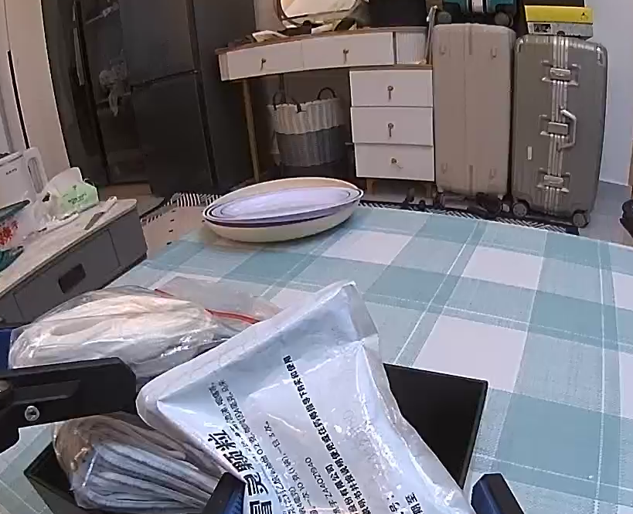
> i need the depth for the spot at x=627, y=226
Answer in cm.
99.8 cm.
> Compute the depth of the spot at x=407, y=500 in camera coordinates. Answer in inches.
3.8 in.
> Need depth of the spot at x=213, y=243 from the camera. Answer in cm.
56.6 cm.
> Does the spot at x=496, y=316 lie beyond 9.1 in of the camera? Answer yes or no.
Yes.
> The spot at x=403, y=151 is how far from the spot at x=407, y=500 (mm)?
1903 mm.
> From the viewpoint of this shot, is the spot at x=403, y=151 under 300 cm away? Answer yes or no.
Yes.
